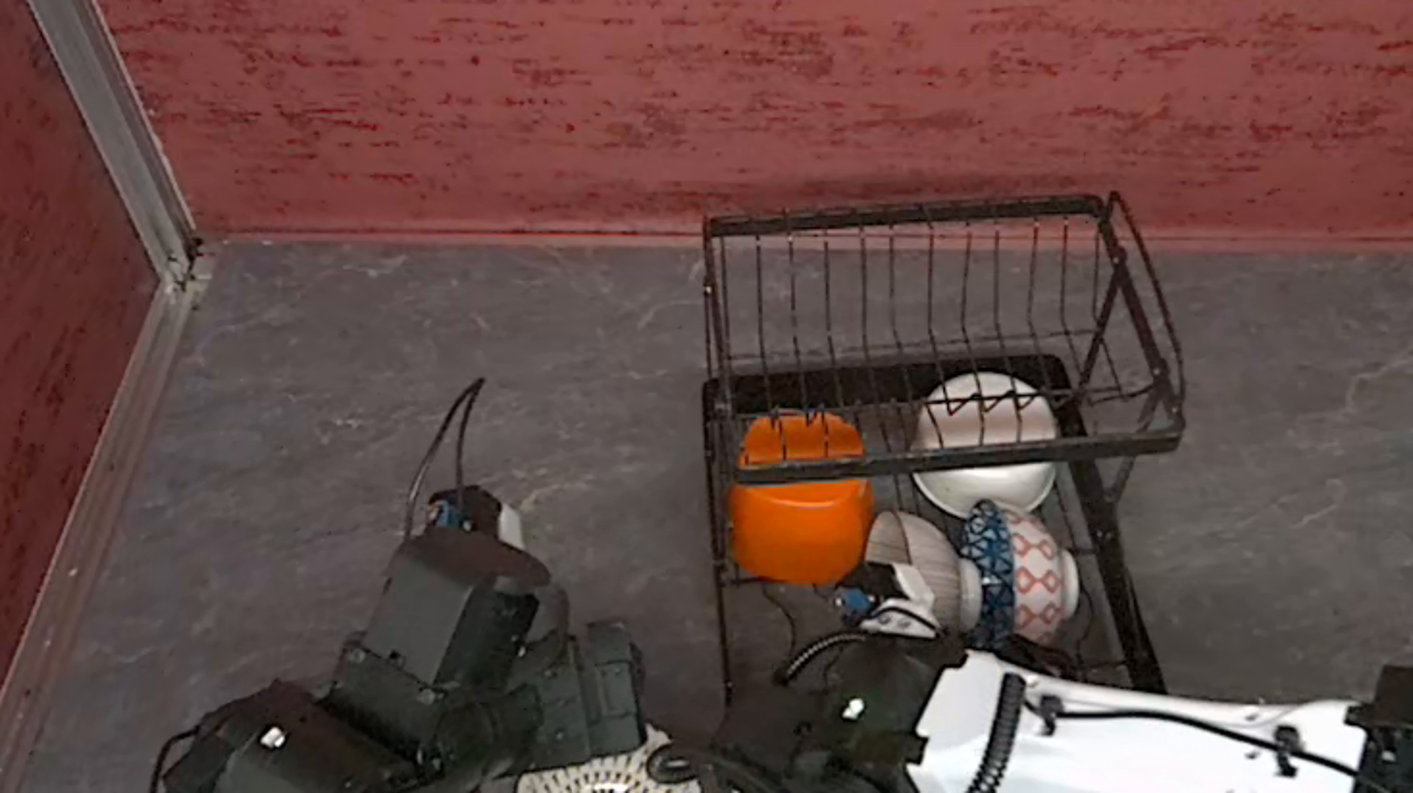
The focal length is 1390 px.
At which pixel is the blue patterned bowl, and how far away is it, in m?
(1027, 576), 0.893 m
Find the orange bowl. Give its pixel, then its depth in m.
(803, 530), 0.972 m
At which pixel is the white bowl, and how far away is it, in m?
(1019, 487), 1.011 m
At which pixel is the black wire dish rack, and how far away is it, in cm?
(905, 410), 109.0 cm
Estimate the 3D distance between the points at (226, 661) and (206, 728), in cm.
45.2
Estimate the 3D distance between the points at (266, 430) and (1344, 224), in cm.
95.4
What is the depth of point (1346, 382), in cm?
114.9
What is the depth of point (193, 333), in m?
1.197
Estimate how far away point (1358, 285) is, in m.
1.224
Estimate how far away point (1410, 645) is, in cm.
99.4
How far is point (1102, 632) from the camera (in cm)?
98.1
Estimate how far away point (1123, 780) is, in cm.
53.2
